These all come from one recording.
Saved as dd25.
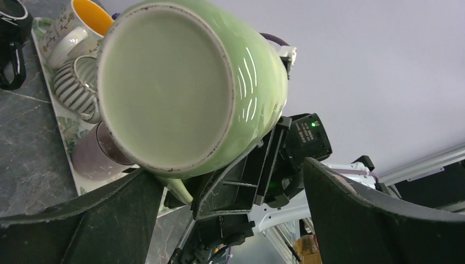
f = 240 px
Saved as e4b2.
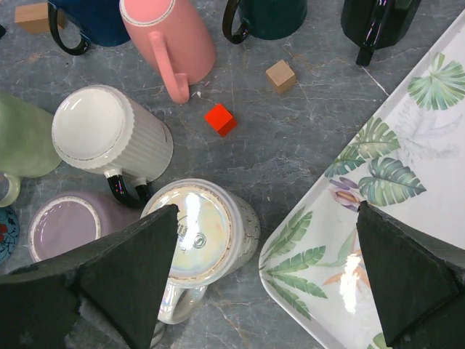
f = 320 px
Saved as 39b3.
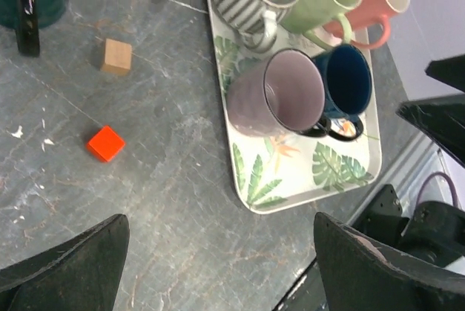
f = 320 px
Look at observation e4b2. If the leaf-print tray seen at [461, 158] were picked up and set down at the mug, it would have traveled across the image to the left.
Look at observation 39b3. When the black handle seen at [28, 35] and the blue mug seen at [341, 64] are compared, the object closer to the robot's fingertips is the black handle.
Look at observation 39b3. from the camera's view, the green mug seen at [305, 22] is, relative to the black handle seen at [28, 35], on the right.
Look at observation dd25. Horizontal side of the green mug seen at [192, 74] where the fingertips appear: right
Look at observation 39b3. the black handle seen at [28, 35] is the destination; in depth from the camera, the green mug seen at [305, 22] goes closer
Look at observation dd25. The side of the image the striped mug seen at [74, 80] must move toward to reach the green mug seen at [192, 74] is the right.
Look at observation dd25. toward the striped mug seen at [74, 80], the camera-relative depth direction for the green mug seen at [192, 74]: farther
